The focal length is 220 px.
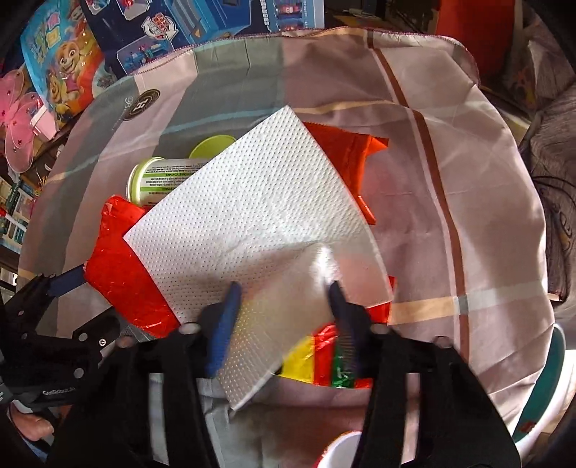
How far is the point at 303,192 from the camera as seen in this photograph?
116mm

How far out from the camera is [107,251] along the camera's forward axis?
0.367ft

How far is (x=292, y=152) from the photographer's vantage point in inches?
4.59

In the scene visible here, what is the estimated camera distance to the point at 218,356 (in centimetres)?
7.0

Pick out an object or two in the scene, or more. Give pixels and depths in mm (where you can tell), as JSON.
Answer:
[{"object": "teal bin", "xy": [547, 381]}, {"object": "white cup", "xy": [342, 449]}, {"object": "orange wrapper", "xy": [345, 151], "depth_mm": 144}, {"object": "white paper napkin", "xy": [248, 219], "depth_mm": 118}, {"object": "red snack bag", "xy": [130, 284], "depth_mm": 115}]

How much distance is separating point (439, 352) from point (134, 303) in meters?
0.16

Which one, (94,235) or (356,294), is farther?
(94,235)

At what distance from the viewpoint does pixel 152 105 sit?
0.28 m

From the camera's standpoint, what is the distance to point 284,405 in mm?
117

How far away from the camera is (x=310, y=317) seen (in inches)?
4.11

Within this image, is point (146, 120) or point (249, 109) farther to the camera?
point (146, 120)

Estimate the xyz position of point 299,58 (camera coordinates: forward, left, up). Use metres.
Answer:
(0.261, -0.023, 0.265)

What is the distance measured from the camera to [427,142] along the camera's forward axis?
0.16 m

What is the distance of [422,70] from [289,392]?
1.210ft

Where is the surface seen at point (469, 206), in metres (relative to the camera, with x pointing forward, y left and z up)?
(0.147, -0.165, 0.023)

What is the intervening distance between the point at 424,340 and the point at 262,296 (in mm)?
119

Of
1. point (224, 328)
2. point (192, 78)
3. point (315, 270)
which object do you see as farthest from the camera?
point (192, 78)

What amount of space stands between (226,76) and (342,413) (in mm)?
411
